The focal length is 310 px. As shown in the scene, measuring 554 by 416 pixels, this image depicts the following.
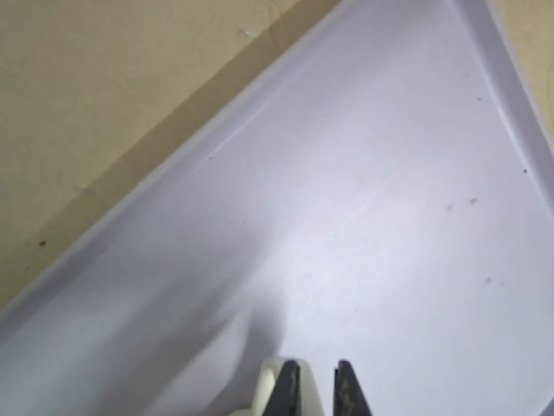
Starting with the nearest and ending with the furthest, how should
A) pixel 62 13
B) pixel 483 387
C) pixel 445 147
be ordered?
pixel 62 13
pixel 445 147
pixel 483 387

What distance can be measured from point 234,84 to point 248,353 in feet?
0.34

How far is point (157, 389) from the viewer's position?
0.14 meters

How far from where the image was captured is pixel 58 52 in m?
0.11

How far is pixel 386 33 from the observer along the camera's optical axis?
4.83 inches

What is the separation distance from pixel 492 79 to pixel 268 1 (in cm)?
10.7

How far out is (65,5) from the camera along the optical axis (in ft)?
0.35

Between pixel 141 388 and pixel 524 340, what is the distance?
20.1cm

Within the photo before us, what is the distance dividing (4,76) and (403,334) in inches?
7.07

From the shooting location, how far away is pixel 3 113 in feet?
0.36

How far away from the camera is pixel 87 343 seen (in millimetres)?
126

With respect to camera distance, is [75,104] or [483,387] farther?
[483,387]

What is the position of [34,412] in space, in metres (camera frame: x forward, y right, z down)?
(0.128, -0.085, 0.068)

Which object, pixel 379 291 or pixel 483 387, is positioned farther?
pixel 483 387

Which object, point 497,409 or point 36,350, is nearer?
point 36,350

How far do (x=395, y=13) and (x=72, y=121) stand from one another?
0.409 feet

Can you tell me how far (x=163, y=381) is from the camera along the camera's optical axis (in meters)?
0.14

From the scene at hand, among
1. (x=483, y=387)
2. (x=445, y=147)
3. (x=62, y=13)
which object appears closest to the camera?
(x=62, y=13)

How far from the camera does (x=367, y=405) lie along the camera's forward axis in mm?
78

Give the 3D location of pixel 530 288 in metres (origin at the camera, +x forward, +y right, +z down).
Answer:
(0.162, 0.146, 0.043)

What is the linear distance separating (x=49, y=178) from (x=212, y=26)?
7.3cm

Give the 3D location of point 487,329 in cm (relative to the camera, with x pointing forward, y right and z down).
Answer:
(16.1, 11.7, 6.3)

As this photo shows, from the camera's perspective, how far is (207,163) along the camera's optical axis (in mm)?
121
